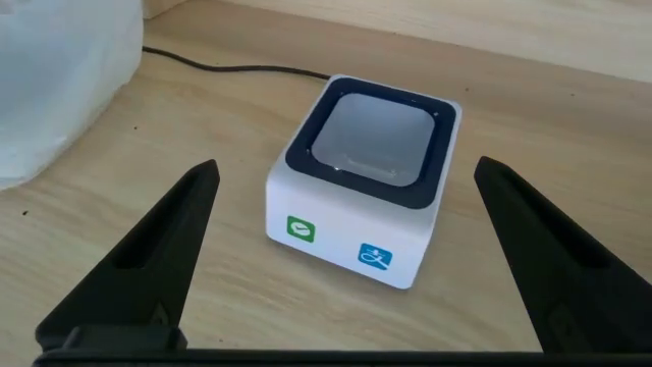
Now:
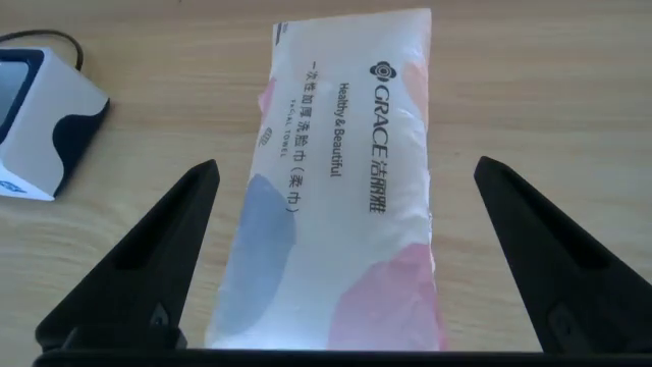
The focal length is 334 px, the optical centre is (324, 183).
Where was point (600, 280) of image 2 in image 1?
on the gripper
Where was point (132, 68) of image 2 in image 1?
hidden
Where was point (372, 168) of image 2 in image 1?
out of view
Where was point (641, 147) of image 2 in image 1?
out of view
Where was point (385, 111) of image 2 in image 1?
out of view
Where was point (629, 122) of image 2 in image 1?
out of view
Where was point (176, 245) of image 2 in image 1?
on the gripper
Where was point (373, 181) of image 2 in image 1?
out of view
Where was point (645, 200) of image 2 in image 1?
out of view
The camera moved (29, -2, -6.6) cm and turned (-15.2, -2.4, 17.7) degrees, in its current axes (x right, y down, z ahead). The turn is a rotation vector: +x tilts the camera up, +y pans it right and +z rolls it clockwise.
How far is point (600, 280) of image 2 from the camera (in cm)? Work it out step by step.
Same point in image 1: it moves with the camera, so can't triangulate
Depth ~ 7.0 cm
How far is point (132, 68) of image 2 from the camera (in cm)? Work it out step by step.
Same point in image 1: hidden, so can't triangulate
Depth ~ 34.3 cm
